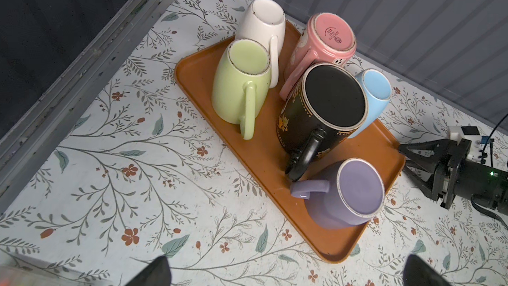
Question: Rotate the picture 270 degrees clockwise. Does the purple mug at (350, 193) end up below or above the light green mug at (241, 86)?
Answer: above

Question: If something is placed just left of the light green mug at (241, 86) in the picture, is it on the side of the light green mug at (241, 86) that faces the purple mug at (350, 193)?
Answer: no

